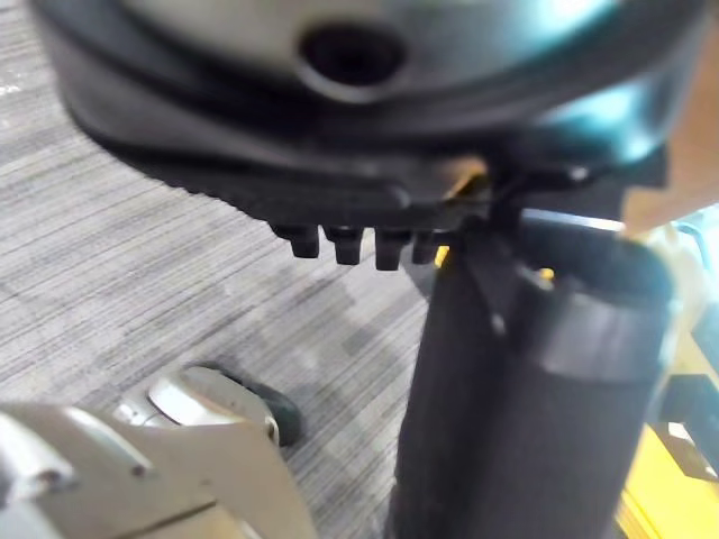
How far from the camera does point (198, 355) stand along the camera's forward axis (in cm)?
52.7

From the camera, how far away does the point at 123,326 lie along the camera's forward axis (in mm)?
505

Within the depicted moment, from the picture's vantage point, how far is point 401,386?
616 mm

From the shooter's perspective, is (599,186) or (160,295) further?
(160,295)

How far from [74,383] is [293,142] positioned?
2.020 feet

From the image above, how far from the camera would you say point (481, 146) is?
46 millimetres

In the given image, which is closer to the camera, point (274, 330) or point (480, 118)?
point (480, 118)

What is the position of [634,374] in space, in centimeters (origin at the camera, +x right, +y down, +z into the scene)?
(3.1, 1.0, 4.0)

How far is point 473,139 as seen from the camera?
45 mm

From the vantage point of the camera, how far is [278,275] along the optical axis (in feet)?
1.907

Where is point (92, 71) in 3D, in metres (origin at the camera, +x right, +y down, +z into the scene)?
(-0.035, -0.027, 0.041)

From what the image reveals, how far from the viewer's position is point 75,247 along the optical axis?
50.3 cm

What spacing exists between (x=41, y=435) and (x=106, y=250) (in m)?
0.519

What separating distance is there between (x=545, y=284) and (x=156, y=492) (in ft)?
0.459

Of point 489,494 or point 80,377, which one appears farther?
point 80,377

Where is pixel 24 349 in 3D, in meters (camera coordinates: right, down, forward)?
(-0.491, 0.086, 0.465)

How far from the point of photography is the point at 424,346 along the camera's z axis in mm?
66

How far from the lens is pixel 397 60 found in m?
0.041

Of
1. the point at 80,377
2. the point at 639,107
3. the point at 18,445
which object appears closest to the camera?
the point at 639,107

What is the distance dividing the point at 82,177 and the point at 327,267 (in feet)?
1.318

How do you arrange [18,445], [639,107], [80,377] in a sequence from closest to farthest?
1. [639,107]
2. [18,445]
3. [80,377]

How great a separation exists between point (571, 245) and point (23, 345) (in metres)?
0.674

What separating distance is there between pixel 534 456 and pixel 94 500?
11.9 cm
